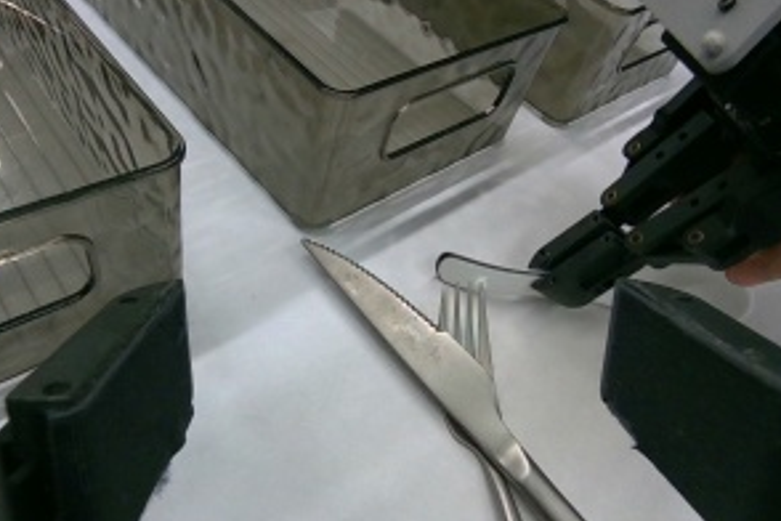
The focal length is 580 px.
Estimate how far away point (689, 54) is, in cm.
17.6
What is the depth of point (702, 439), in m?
0.078
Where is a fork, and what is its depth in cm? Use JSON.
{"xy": [463, 325], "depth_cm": 24.9}
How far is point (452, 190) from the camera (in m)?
0.302
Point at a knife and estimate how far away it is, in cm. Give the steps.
Pixel: (452, 376)
Opposite edges: (463, 424), (495, 396)
Apparent span = sqrt((495 - 463)**2 + (424 - 396)**2) = 43 px
True span ~ 1.6 cm
Distance = focal length * true span / apparent span = 580 * 1.6 / 43 = 21.6 cm
